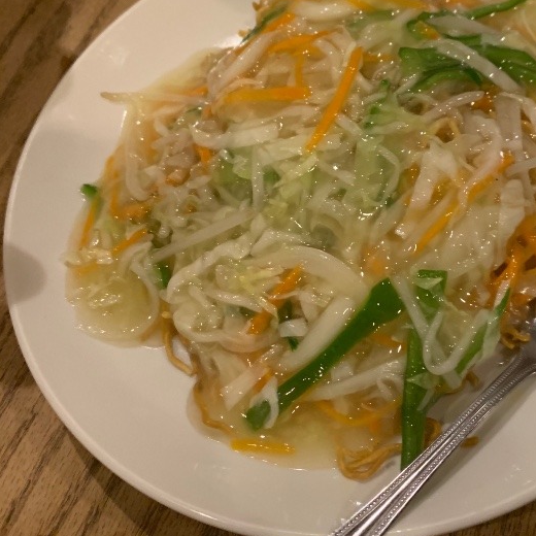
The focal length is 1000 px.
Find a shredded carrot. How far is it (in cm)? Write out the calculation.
Pixel: (337, 98)
Opposite edges: (309, 152), (362, 47)
Size in pixels = sqrt((362 - 309)^2 + (152 - 47)^2) = 118 px
Physical size: about 4.1 cm
Distance from the camera = focal length * physical size / size in pixels = 1000 * 4.1 / 118 = 34.7 cm
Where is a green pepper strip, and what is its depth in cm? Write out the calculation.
Pixel: (415, 370)
Opposite edges: (405, 467), (432, 269)
Size in pixels = sqrt((432 - 405)^2 + (467 - 269)^2) = 200 px
Physical size: about 6.2 cm
Distance from the camera = focal length * physical size / size in pixels = 1000 * 6.2 / 200 = 31.0 cm
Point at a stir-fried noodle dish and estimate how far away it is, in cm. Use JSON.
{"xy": [359, 207], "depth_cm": 33.7}
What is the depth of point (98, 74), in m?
0.396
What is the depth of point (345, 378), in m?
0.323
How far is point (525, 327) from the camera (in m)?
0.320
